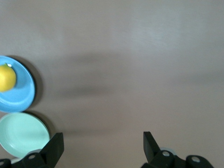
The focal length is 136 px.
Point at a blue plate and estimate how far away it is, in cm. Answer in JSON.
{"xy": [21, 95], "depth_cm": 45.3}
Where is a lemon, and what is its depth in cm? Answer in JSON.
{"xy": [6, 77], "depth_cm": 39.8}
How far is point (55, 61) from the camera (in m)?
0.432
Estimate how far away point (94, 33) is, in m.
0.402
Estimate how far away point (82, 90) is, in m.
0.452
